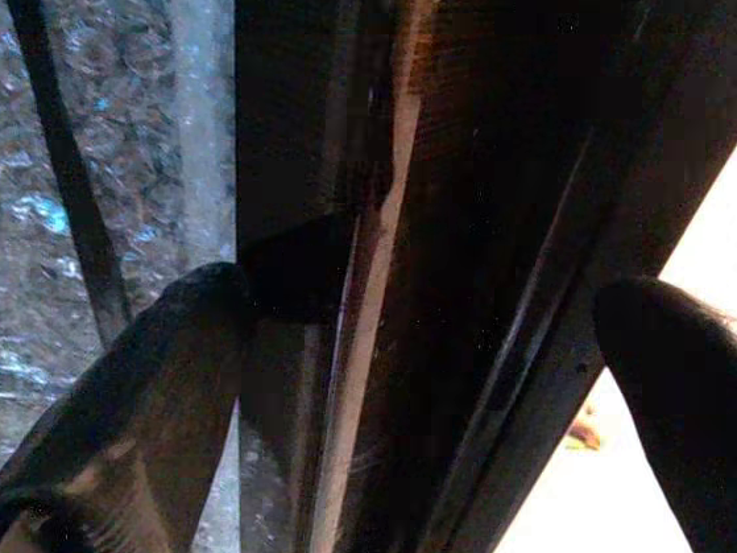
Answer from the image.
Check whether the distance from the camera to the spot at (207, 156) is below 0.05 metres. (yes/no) no
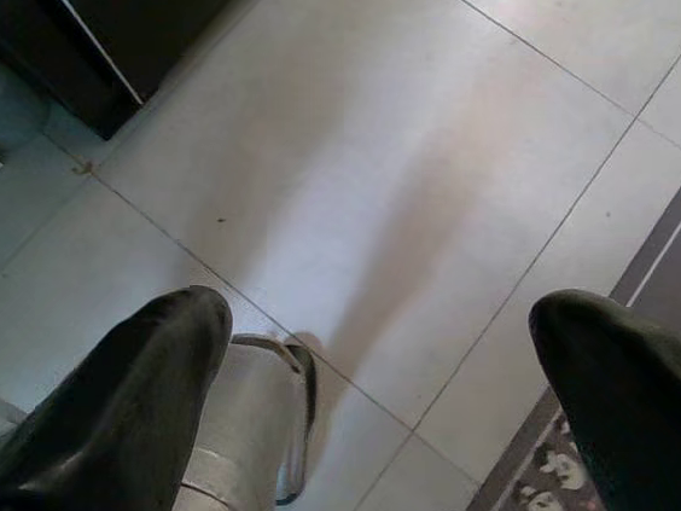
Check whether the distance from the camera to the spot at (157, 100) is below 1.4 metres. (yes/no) yes
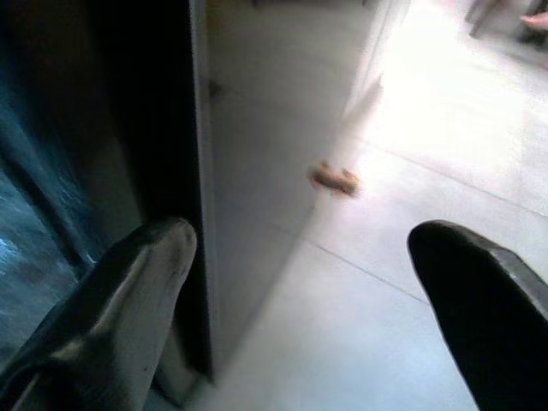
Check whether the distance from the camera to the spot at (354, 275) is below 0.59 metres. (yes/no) no
